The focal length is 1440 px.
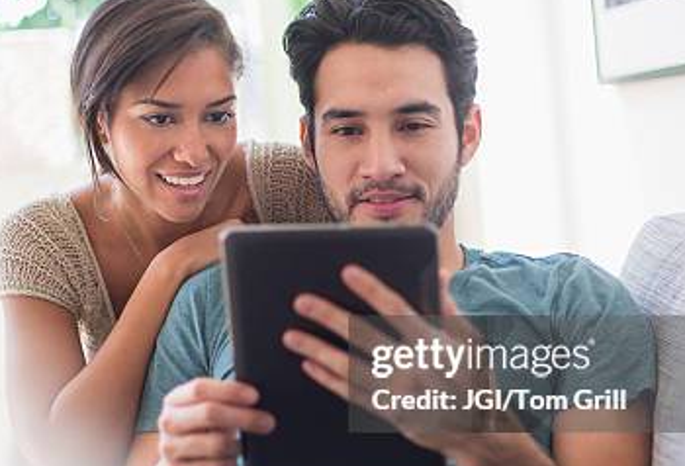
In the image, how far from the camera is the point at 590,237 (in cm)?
308

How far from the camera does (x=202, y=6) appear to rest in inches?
77.7

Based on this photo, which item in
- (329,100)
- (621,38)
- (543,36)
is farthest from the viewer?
(543,36)

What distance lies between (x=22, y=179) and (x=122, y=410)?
7.09ft

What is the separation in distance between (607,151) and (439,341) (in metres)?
1.74

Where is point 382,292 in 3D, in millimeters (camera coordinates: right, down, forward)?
(34, 51, 1235)

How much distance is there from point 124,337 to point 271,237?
605 millimetres

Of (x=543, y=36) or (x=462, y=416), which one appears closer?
(x=462, y=416)

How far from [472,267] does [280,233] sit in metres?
0.54

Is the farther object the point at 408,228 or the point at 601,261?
the point at 601,261

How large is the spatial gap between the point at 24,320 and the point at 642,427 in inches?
34.6

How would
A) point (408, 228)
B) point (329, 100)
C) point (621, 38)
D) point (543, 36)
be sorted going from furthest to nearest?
point (543, 36) → point (621, 38) → point (329, 100) → point (408, 228)

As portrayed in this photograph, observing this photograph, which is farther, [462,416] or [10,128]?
[10,128]

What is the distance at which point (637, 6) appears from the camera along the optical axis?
102 inches

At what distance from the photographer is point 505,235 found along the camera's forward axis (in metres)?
3.33

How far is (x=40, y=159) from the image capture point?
381cm

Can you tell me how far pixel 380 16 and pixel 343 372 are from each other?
65 centimetres

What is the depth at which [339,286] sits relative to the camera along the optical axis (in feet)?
4.11

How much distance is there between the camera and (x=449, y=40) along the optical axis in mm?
1783

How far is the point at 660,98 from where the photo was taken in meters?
2.57

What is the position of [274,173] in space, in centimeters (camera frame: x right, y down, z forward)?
(-10, -9, 209)

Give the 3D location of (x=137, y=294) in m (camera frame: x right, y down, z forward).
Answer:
(-0.27, 0.08, 1.86)

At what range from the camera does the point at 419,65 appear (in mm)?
1766
